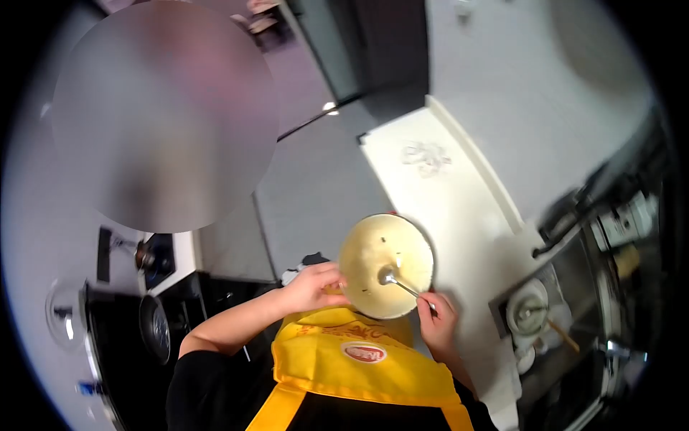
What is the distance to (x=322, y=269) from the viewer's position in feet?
1.19

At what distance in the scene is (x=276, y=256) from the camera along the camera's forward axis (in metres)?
1.59

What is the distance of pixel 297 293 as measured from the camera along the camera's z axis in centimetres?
35.5

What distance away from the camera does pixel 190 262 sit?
82.8 cm

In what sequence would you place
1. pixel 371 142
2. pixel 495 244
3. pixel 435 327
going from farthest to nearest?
1. pixel 371 142
2. pixel 495 244
3. pixel 435 327

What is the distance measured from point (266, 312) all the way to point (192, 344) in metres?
0.16

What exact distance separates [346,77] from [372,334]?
1.77 m

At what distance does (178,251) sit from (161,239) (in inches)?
5.09

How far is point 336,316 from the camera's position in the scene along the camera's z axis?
39.0cm

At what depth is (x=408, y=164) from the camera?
56.3 cm

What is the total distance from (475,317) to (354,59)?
1.58m

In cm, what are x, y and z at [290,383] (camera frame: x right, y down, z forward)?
(-5.2, 17.0, 18.2)

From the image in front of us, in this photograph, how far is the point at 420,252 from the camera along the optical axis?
0.45m

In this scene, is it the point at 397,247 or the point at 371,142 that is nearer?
the point at 397,247

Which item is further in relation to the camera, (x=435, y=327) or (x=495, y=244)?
(x=495, y=244)

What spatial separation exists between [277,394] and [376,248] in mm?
383

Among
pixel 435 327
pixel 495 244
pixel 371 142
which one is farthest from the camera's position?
pixel 371 142

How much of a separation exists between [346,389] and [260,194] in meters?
1.69

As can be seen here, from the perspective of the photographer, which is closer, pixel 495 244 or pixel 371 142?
pixel 495 244

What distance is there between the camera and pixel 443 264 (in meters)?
0.48

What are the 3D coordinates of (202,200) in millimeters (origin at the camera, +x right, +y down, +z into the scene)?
(-751, -114, 1035)

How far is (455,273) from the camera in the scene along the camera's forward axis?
1.541 ft

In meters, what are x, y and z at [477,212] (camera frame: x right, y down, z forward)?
(0.341, -0.023, 0.474)
